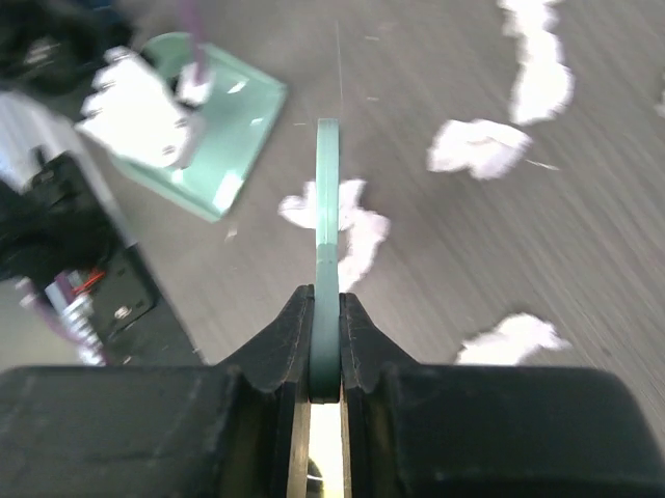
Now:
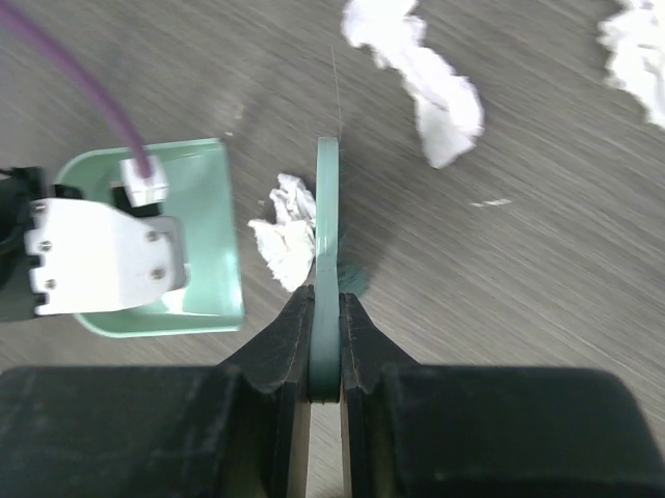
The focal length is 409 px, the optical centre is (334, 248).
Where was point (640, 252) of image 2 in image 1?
[630, 239]
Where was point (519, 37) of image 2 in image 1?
[614, 56]
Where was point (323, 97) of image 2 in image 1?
[457, 40]
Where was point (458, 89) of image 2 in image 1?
[558, 72]
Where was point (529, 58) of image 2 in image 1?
[614, 73]
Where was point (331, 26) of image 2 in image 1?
out of view
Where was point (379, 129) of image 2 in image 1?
[487, 80]
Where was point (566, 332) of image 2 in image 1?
[555, 278]
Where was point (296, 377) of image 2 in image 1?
on the gripper
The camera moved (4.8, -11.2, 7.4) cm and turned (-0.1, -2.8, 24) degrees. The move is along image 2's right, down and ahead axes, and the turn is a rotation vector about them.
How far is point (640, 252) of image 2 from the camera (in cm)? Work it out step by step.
Same point in image 1: (630, 239)
Lens distortion: small
Corrected for the turn = (630, 239) rotated by (0.1, 2.8, -24) degrees = (630, 110)
Parallax in y = 110 - 252 = -142 px
Pixels from centre = 110 - 248 = -138 px
Depth = (focal length * move down - pixels from centre * move ahead) / parallax = (409 * (-11.2) - (-138) * 7.4) / (-142) = (-4580.8 - (-1021.2)) / (-142) = -3559.6 / (-142) = 25.1 cm
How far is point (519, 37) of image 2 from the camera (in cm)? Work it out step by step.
Same point in image 1: (614, 56)
Lens distortion: small
Corrected for the turn = (614, 56) rotated by (0.1, 2.8, -24) degrees = (537, -55)
Parallax in y = -55 - 37 = -92 px
Pixels from centre = -55 - 248 = -303 px
Depth = (focal length * move down - pixels from centre * move ahead) / parallax = (409 * (-11.2) - (-303) * 7.4) / (-92) = (-4580.8 - (-2242.2)) / (-92) = -2338.6 / (-92) = 25.4 cm
